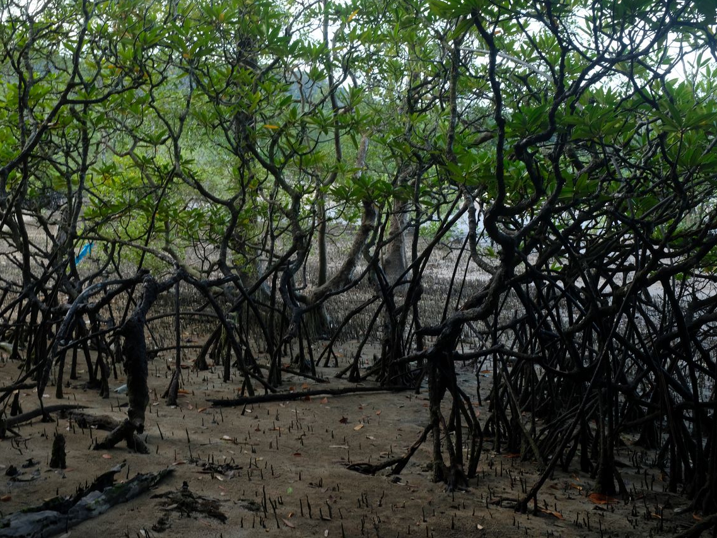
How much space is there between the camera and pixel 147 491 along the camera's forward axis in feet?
9.15

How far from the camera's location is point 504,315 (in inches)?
343

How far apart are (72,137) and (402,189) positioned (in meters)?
2.76

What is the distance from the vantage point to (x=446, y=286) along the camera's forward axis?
38.7ft

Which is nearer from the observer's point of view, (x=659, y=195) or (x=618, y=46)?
(x=618, y=46)

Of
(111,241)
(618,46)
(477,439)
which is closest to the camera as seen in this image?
(618,46)

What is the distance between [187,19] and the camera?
14.7 feet

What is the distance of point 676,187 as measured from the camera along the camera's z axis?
2670 mm

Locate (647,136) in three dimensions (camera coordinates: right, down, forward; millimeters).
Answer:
(1390, -637, 3424)

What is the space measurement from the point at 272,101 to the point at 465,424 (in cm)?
291

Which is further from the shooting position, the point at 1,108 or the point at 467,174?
the point at 1,108

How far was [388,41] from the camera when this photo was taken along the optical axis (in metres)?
6.02

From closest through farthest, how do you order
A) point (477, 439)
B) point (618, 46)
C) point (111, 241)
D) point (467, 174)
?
point (618, 46), point (467, 174), point (477, 439), point (111, 241)

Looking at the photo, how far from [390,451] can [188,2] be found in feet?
14.2

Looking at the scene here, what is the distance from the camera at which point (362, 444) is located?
12.6 feet

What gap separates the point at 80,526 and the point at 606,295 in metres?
2.69

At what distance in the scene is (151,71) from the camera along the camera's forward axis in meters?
6.07

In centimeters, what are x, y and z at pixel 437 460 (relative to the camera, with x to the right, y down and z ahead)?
(35, 84, 310)

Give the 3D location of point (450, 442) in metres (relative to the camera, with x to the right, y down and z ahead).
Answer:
(0.39, 0.74, 3.02)

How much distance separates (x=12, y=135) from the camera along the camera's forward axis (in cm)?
517

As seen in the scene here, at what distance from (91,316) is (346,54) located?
3.02 m

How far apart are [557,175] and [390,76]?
13.7ft

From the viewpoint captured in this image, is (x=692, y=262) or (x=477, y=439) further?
(x=477, y=439)
